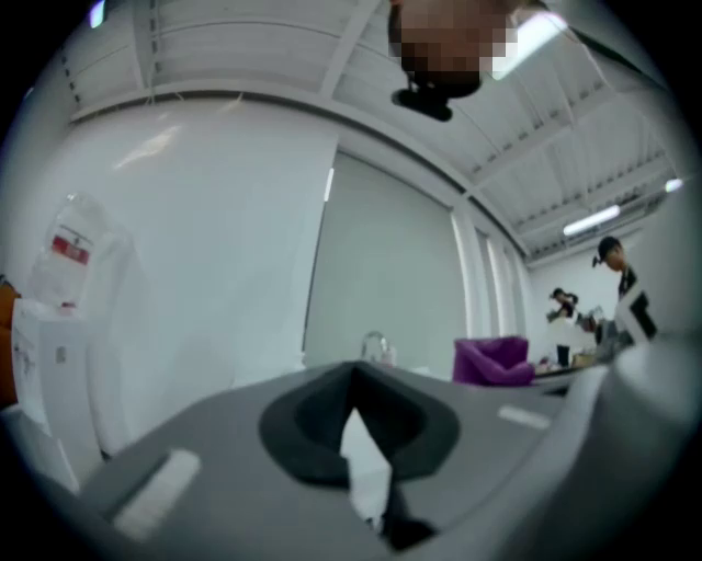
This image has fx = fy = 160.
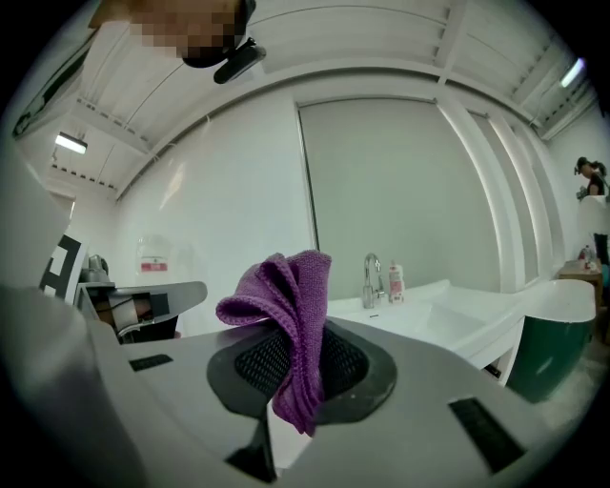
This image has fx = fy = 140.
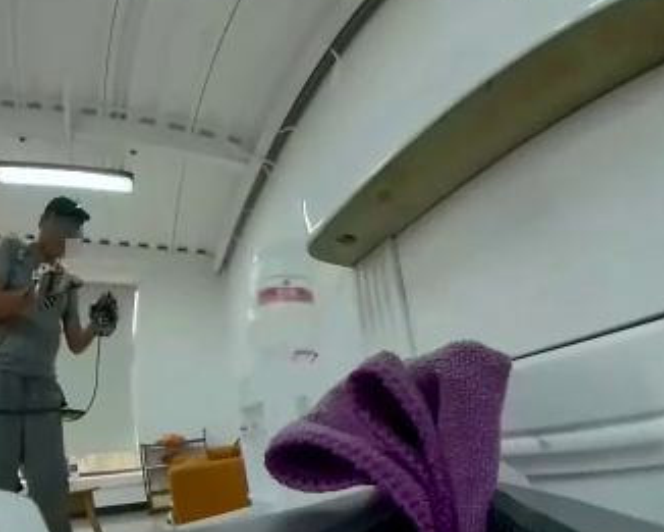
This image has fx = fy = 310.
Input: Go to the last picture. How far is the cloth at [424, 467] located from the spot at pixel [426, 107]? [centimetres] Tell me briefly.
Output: Around 13.6 centimetres, point to point.
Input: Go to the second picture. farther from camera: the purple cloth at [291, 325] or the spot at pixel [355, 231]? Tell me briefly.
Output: Looks like the spot at pixel [355, 231].
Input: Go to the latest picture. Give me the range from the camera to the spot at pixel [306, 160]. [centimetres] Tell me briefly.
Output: The spot at pixel [306, 160] sits about 197.9 centimetres away.
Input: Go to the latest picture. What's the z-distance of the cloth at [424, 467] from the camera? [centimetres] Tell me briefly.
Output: I'd say 6.8 centimetres.
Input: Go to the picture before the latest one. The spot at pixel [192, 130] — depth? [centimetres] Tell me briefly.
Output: 120.6 centimetres.
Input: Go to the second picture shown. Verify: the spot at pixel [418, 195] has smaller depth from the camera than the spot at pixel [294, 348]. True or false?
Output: False
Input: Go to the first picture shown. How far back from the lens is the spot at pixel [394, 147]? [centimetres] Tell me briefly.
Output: I'd say 133.8 centimetres.
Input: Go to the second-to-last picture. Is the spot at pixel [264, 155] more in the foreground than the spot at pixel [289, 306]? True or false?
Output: False
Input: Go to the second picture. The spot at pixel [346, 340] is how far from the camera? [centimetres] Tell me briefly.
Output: Roughly 6.8 centimetres from the viewpoint.
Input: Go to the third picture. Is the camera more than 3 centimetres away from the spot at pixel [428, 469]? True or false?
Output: True
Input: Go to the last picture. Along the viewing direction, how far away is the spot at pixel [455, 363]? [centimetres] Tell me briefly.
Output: Somewhere near 7.6 centimetres.
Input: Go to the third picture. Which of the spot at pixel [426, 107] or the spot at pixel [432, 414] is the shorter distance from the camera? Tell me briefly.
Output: The spot at pixel [432, 414] is nearer.
